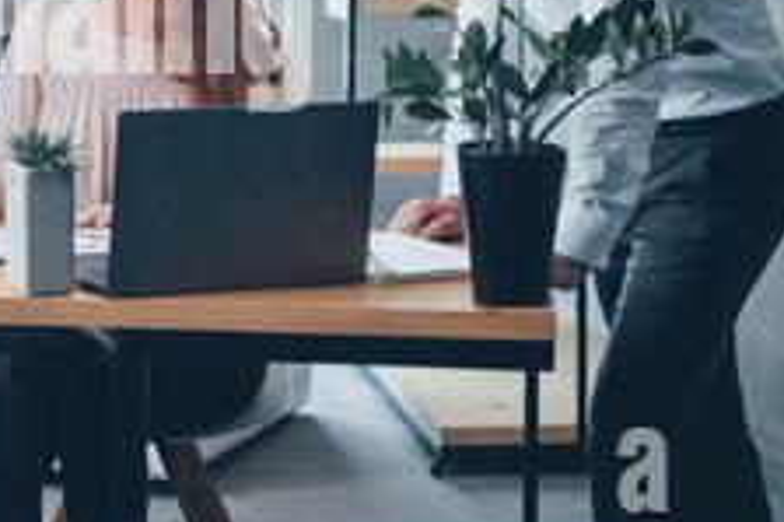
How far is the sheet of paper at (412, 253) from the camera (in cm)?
218.9
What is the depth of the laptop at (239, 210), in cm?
199.2
